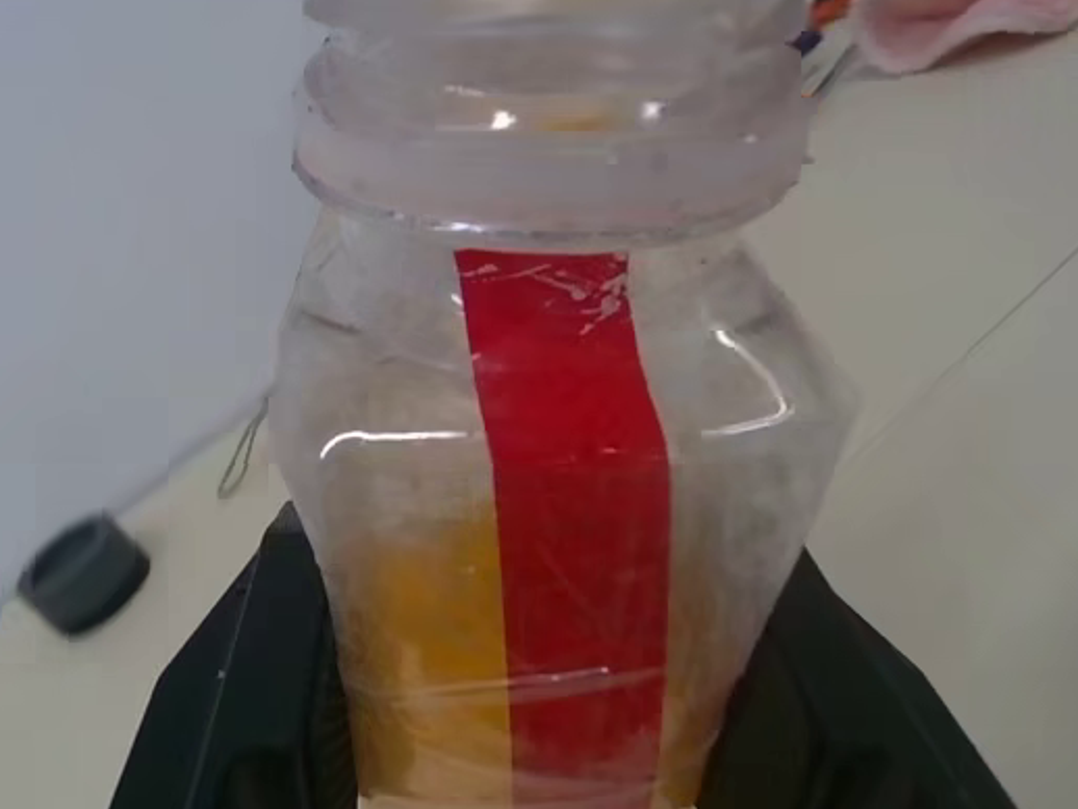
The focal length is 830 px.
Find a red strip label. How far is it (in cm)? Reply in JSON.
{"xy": [594, 758], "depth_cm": 6.5}
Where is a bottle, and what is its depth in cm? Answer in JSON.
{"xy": [567, 481], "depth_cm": 5.6}
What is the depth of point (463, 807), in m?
0.068
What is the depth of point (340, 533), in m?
0.063
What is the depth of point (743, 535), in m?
0.060
